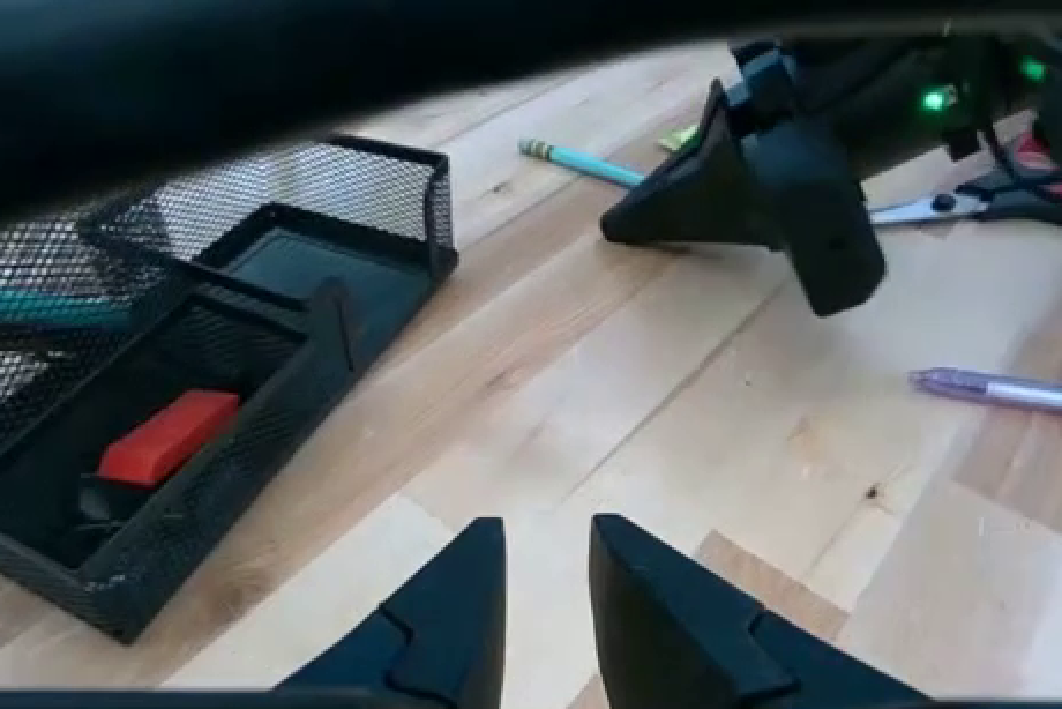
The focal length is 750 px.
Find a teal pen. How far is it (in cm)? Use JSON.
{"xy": [582, 162], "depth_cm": 40.3}
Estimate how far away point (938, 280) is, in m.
0.340
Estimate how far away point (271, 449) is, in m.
0.249
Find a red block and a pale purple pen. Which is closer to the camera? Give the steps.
Red block: pixel (151, 451), depth: about 23.3 cm
Pale purple pen: pixel (968, 384), depth: about 28.7 cm
Compare the depths: 23.3 < 28.7
Closer to the camera: red block
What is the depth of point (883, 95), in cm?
25.7
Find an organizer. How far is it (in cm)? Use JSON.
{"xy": [243, 250], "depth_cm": 34.8}
